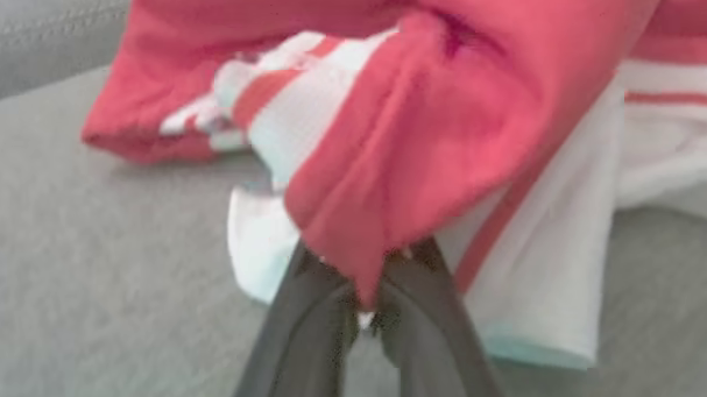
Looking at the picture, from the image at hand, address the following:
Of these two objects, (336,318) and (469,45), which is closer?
(336,318)

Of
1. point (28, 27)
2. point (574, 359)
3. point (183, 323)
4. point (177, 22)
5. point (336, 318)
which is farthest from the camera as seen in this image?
point (28, 27)

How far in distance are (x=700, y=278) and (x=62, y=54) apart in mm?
356

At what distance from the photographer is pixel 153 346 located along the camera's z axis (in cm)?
11.4

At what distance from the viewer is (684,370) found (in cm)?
10.7

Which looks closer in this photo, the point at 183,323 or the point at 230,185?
the point at 183,323

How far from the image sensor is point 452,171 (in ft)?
0.284

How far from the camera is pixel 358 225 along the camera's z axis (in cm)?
8.2

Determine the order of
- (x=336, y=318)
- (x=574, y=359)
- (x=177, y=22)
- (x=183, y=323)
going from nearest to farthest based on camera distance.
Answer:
(x=336, y=318), (x=574, y=359), (x=183, y=323), (x=177, y=22)

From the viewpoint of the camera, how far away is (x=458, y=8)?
9.8 centimetres

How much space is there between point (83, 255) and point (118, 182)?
0.089ft

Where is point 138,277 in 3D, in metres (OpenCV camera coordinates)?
(-0.047, 0.017, 0.128)

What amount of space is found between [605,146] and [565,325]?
0.038 m

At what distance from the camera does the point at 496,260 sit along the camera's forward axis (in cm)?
10.4

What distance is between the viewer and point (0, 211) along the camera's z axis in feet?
0.488

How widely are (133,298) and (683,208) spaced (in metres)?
0.127

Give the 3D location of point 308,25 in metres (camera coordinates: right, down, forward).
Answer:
(-0.011, -0.042, 0.135)

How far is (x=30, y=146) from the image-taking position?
173 mm

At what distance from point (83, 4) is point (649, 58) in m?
0.336

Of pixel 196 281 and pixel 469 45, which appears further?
pixel 196 281

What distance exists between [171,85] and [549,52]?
0.351ft

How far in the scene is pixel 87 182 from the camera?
0.155m

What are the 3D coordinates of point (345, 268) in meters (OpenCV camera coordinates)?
(-0.001, 0.010, 0.082)
